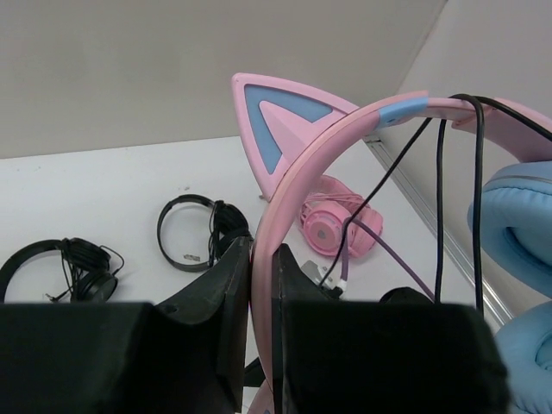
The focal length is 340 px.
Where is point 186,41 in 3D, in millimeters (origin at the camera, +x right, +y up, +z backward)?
(-160, 302, -605)

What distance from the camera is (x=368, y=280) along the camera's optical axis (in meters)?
0.68

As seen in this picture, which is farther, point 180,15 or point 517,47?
point 517,47

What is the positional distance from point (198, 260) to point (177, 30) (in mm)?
408

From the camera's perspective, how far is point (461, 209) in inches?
32.59

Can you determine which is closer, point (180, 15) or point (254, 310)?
point (254, 310)

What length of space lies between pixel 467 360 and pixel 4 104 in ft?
2.48

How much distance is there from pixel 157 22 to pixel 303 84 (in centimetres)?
54.0

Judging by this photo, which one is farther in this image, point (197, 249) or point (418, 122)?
point (418, 122)

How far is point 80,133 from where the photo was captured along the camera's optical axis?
26.66 inches

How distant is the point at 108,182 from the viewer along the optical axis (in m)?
0.68

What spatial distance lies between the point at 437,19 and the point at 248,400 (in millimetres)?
889

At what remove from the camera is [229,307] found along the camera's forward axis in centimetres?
7.9

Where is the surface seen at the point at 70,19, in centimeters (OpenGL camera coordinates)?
(-31.3, 29.0, -51.0)

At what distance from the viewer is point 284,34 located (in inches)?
26.24

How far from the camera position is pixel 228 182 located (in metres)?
0.75

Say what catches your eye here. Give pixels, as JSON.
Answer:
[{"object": "band", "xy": [297, 181]}]

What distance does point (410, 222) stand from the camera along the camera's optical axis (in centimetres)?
80.9
